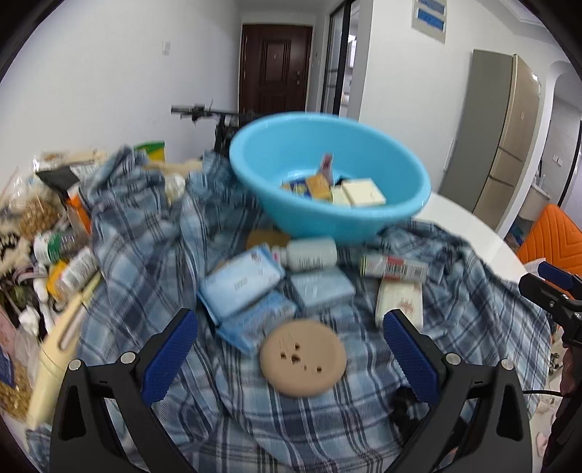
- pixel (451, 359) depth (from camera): 2.4 inches.
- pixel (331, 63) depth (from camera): 80.9 inches.
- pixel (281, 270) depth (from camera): 9.1 inches.
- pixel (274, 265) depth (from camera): 9.1 inches.
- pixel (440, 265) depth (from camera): 11.5 inches.
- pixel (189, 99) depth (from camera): 52.2 inches.
